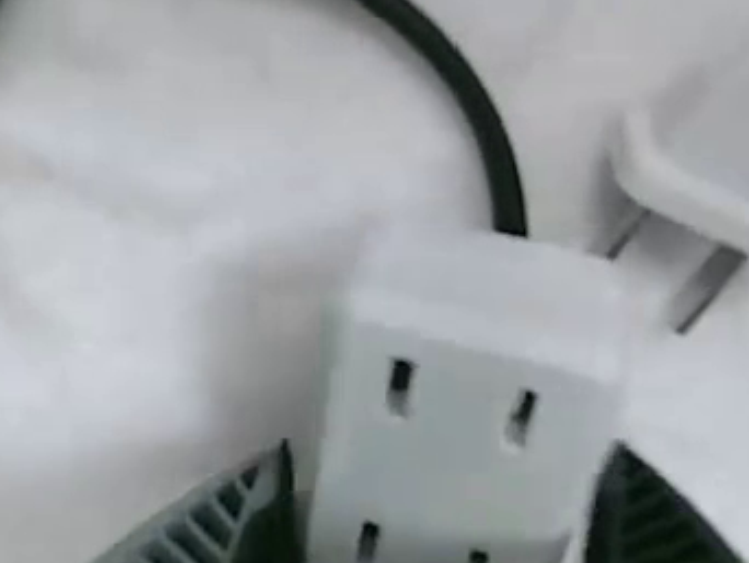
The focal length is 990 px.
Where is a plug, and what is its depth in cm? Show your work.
Pixel: (478, 347)
Edge pixels: (321, 429), (601, 465)
Span in pixels = sqrt((601 - 321)^2 + (465 - 429)^2) = 282 px
Real span: about 2.8 cm
Depth = focal length * real span / span in pixels = 990 * 2.8 / 282 = 9.8 cm
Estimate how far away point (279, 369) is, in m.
0.12
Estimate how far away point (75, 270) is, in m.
0.11
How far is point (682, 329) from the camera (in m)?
0.12
